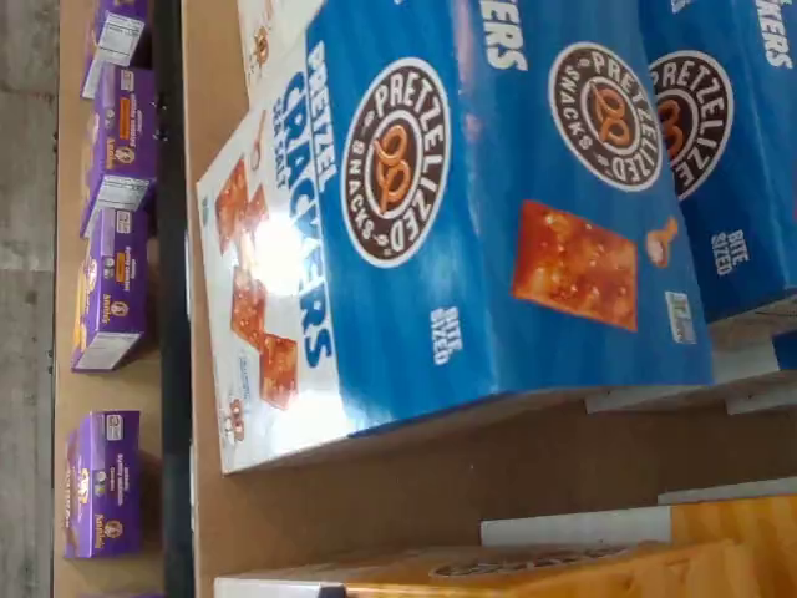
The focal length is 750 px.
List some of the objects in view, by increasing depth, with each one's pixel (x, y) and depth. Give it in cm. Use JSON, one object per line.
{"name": "blue pretzel cracker box", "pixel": [426, 208], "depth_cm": 19.3}
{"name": "orange snack box", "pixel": [767, 526], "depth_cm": 25.3}
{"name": "blue pretzel cracker box", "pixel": [724, 75], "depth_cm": 25.6}
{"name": "purple snack box", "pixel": [102, 490], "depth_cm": 72.7}
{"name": "purple snack box", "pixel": [111, 303], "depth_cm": 78.0}
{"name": "purple snack box", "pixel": [120, 151], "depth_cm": 82.7}
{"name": "purple snack box", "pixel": [115, 31], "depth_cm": 90.4}

